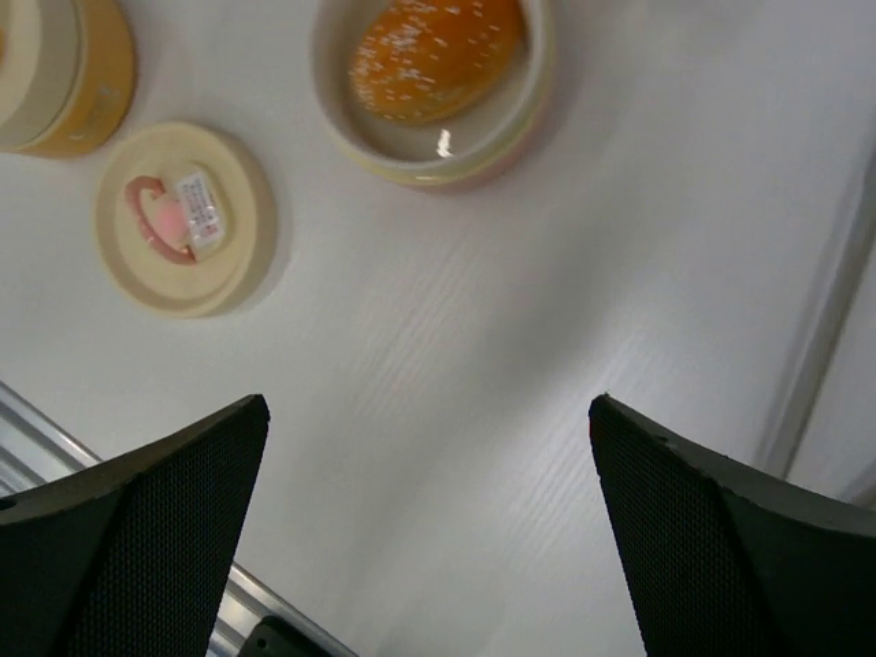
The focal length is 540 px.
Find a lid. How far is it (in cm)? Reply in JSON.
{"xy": [184, 208], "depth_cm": 30.7}
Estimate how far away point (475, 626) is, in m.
0.317
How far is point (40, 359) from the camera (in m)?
0.368
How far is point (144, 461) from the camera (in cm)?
9.5
